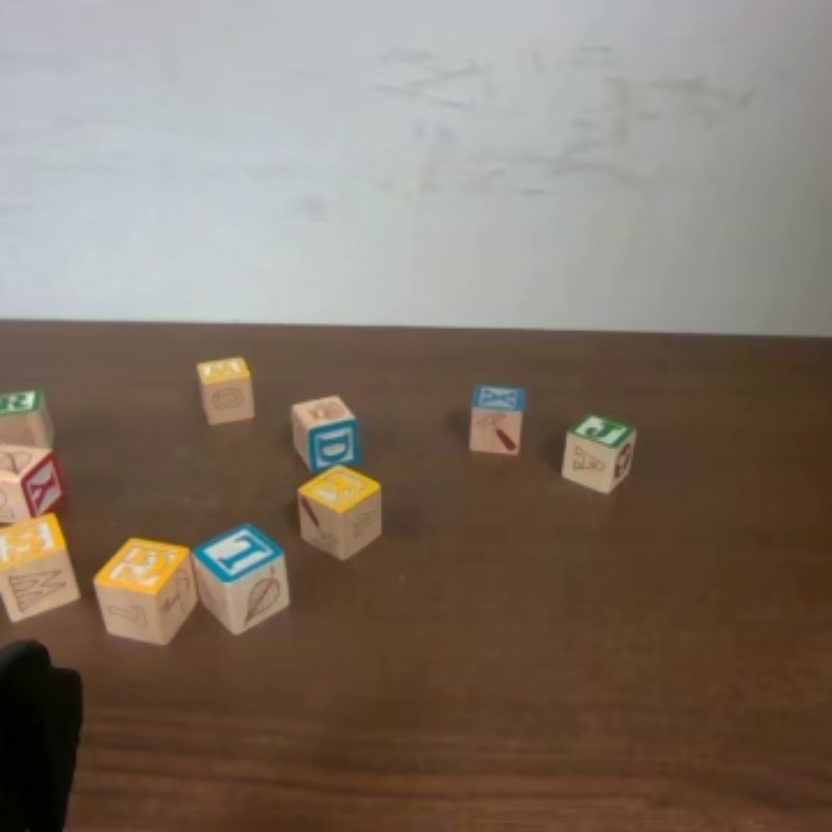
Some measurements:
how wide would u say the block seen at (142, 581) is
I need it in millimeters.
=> 41 mm
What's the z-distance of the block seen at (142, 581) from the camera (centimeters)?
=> 31.9 cm
